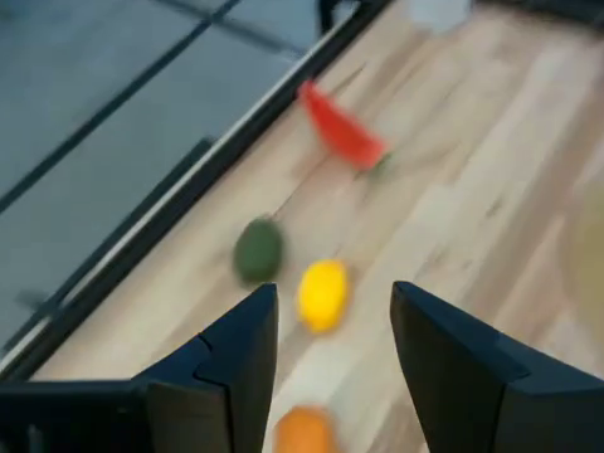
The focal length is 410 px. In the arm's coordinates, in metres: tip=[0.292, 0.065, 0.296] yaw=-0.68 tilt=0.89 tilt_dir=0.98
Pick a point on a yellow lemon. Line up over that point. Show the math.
Yellow lemon: at (324, 283)
Going straight down, the gripper lands at: (347, 422)
Offset right in the image ≈ -0.014 m
Offset up in the image ≈ 0.119 m
Image right, in the arm's axes = (cos(yaw), sin(yaw)) = (cos(-0.68), sin(-0.68)) = (0.778, -0.629)
Image up, in the arm's axes = (-sin(yaw), cos(yaw)) = (0.629, 0.778)
Move = offset right × image right + offset up × image up = -0.014 × (0.778, -0.629) + 0.119 × (0.629, 0.778) = (0.064, 0.101) m
Target = tip + move = (0.292, 0.065) + (0.064, 0.101) = (0.356, 0.166) m
Distance to move = √(0.064² + 0.101²) = 0.120 m
Lined up already (within 0.02 m)? 0.120 ≥ 0.02, so no
